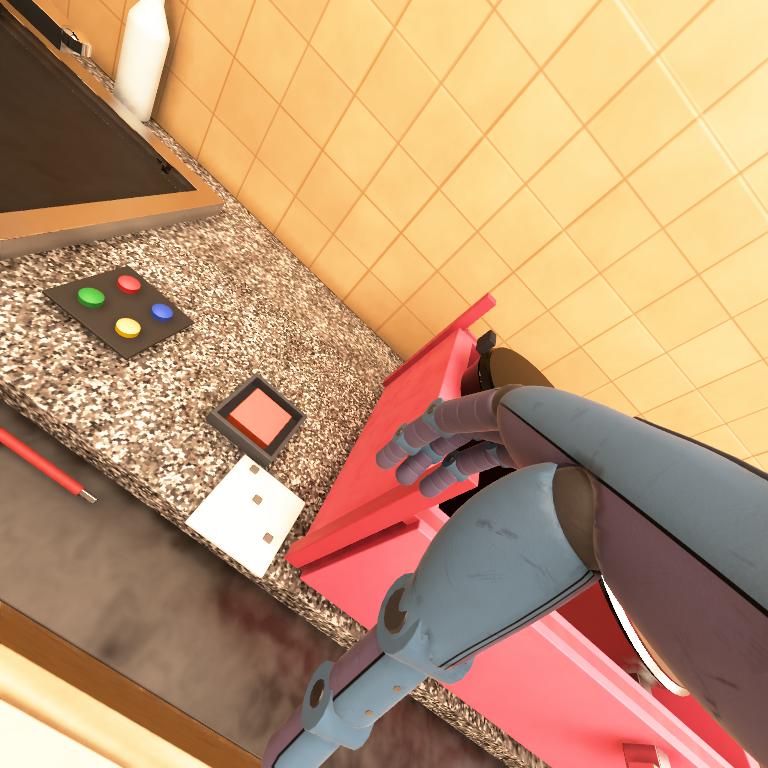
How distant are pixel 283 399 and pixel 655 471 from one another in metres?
0.576

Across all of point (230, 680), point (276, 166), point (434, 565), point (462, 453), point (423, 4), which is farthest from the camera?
point (276, 166)

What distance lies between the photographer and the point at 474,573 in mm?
81

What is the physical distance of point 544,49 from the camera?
58.2cm

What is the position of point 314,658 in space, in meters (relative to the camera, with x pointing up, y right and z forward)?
(-0.383, -0.097, 0.490)

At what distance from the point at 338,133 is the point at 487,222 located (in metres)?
0.363

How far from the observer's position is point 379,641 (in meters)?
0.096

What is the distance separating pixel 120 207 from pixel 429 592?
0.754 metres

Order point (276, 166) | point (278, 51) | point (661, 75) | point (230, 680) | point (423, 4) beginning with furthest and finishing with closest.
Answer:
point (276, 166) → point (278, 51) → point (423, 4) → point (661, 75) → point (230, 680)

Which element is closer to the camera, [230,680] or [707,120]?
[230,680]

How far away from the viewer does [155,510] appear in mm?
460

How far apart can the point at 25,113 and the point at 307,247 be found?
1.705 feet

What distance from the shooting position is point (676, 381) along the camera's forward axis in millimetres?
797

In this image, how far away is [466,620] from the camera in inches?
3.24

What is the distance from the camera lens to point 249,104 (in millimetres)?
753

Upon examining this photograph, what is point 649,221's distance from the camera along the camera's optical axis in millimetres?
660

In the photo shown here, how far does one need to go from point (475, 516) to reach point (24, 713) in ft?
1.721

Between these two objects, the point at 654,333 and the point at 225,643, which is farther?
the point at 654,333

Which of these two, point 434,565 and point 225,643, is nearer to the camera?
point 434,565

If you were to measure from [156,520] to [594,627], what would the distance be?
0.621 metres

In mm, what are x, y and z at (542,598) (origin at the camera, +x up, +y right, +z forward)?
(-47, 34, 76)

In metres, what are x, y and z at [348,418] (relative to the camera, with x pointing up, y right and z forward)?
(-0.070, -0.072, 0.716)

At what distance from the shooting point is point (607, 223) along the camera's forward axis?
68.0 cm
